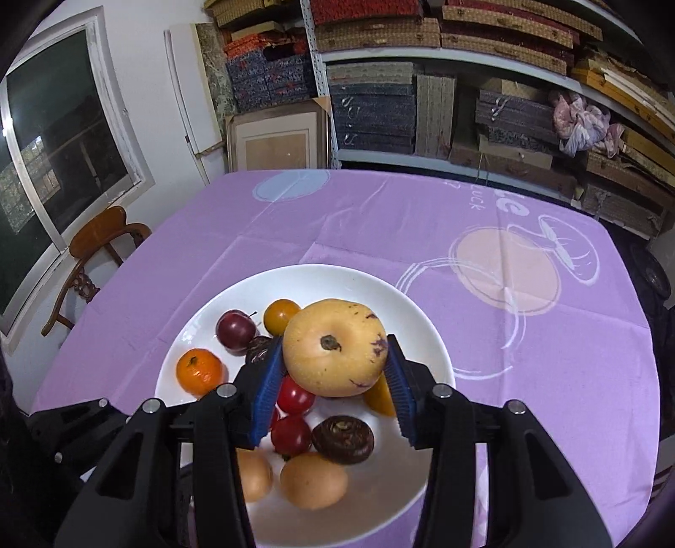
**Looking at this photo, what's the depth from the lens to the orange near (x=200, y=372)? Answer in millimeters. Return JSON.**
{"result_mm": 190}

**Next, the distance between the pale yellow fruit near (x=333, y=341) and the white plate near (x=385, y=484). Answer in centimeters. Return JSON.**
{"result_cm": 12.9}

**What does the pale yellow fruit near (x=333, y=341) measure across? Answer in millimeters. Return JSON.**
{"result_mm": 45}

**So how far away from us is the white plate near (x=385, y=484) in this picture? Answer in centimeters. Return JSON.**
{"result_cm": 13.7}

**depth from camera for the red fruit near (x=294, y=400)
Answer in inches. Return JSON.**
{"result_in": 7.0}

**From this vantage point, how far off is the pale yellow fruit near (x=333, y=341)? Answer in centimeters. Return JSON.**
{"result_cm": 10.3}

